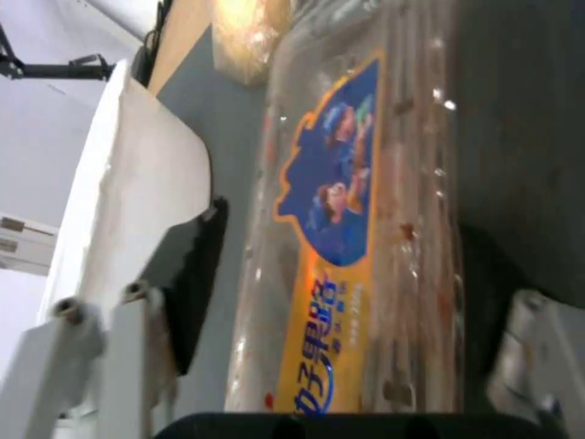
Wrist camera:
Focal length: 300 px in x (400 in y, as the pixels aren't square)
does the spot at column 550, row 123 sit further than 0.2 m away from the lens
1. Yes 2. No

2.

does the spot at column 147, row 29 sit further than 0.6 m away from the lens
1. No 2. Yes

2.

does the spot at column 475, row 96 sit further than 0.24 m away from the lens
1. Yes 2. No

2.

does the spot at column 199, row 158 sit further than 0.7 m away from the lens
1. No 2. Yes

1.

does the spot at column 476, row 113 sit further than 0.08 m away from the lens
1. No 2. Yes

2.

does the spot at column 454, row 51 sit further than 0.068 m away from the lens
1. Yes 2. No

1.

